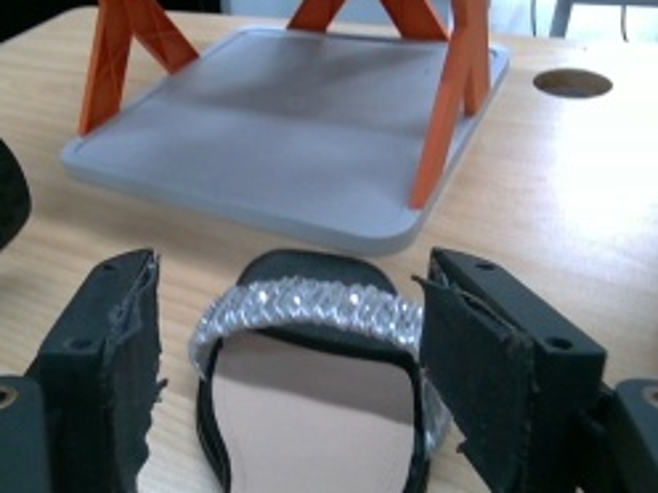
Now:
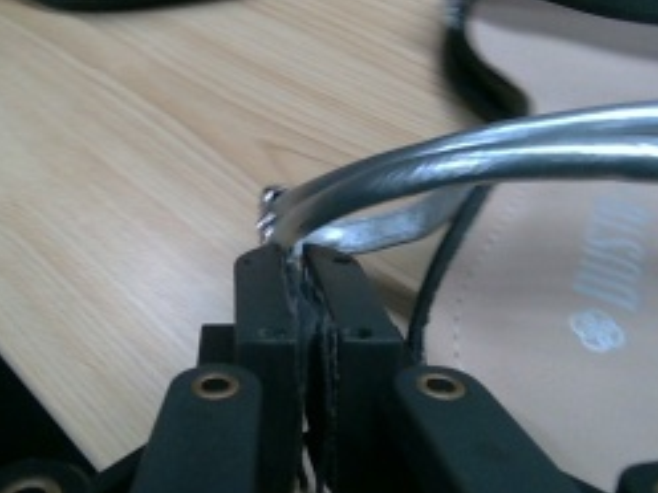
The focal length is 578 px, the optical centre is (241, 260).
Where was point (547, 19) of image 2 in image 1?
[278, 367]
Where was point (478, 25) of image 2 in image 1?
[218, 381]
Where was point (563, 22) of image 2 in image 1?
[291, 369]
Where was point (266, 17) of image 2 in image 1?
hidden
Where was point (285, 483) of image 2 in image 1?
on the gripper
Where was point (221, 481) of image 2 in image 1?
on the gripper
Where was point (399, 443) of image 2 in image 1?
on the gripper
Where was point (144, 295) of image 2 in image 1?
out of view
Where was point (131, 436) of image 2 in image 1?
out of view
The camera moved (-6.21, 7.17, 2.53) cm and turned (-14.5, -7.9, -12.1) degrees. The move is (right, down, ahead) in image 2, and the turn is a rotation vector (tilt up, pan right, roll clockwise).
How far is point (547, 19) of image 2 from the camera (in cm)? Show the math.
Match in image 1: (278, 367)
Lens distortion: small
Without the rotation = (278, 367) rotated by (14.5, 7.9, 12.1) degrees = (350, 235)
Parallax in y = 235 - 19 = 216 px
Pixels from centre = 235 - 260 = -25 px
Depth = (focal length · move down - pixels from centre · move ahead) / parallax = (578 · 7.17 - (-25) · 2.53) / 216 = (4144.26 - (-63.25)) / 216 = 4207.51 / 216 = 19.5 cm
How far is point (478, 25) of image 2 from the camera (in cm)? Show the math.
Match in image 1: (218, 381)
Lens distortion: small
Without the rotation = (218, 381) rotated by (14.5, 7.9, 12.1) degrees = (288, 235)
Parallax in y = 235 - 25 = 210 px
Pixels from centre = 235 - 260 = -25 px
Depth = (focal length · move down - pixels from centre · move ahead) / parallax = (578 · 7.17 - (-25) · 2.53) / 210 = (4144.26 - (-63.25)) / 210 = 4207.51 / 210 = 20.0 cm
